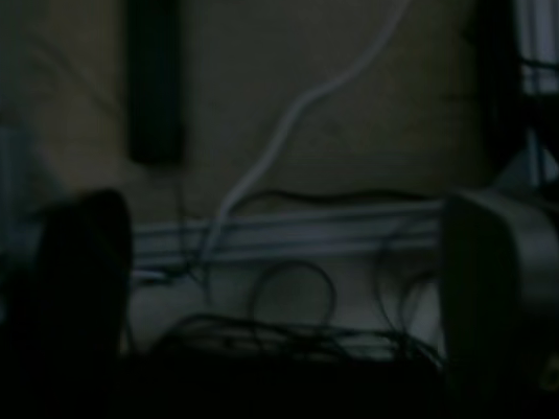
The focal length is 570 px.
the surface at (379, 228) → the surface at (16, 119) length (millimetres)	578
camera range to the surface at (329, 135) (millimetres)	789
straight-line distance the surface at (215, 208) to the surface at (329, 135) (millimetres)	191
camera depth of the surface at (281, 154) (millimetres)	803
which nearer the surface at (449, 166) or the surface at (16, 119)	surface at (449, 166)
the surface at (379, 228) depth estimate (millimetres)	761
